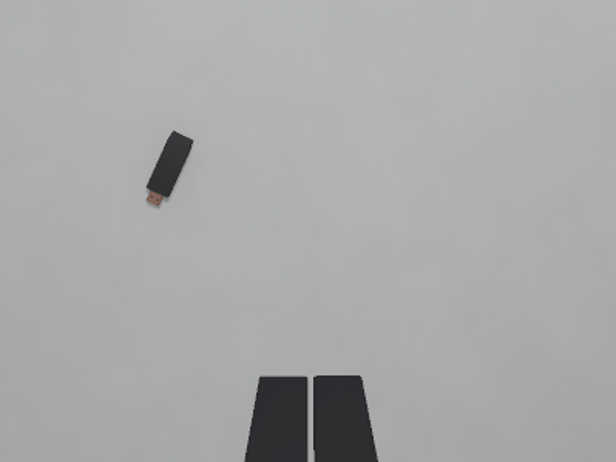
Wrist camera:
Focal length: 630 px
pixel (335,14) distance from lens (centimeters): 36
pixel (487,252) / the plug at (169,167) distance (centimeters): 20
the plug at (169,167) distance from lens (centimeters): 36
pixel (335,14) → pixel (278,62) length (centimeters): 4
